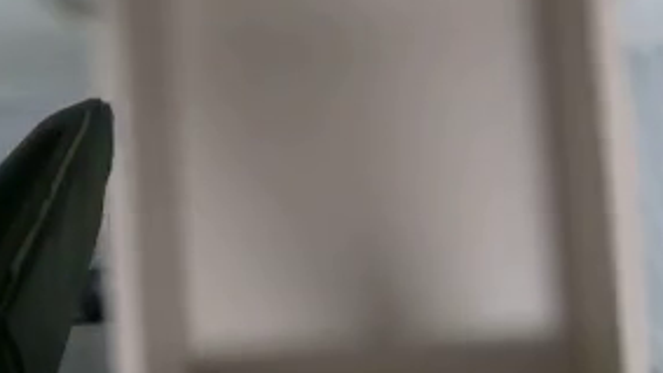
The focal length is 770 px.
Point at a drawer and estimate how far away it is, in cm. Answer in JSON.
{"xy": [371, 226], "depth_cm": 63.0}
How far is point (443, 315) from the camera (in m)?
0.634
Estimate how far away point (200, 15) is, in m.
0.624
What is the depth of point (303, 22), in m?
0.627
